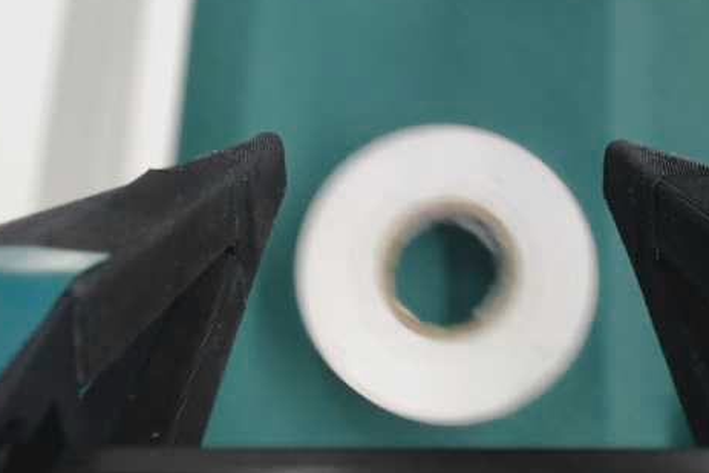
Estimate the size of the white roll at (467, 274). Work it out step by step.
Real span ~ 7.7 cm
Edges: (296, 274), (596, 274)
Span in pixels = 596 - 296 = 300 px
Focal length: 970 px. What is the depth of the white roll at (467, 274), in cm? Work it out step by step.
Distance = focal length * real span / span in pixels = 970 * 7.7 / 300 = 24.9 cm
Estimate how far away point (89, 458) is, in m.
0.099
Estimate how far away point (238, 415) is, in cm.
24.9
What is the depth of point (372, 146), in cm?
27.3
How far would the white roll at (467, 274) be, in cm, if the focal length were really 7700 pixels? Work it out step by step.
Distance = focal length * real span / span in pixels = 7700 * 7.7 / 300 = 197.6 cm
